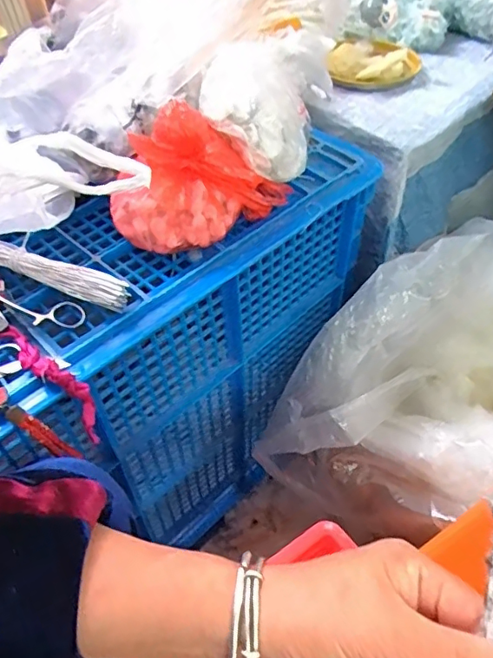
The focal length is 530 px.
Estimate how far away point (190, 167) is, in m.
0.460
